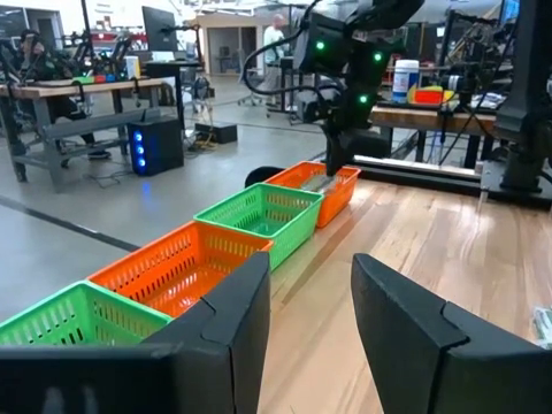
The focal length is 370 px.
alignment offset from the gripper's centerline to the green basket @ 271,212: left 1.1 inches / down 5.4 inches
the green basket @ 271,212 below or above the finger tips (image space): above
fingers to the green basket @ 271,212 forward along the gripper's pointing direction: 16.8 inches
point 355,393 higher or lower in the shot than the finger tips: lower
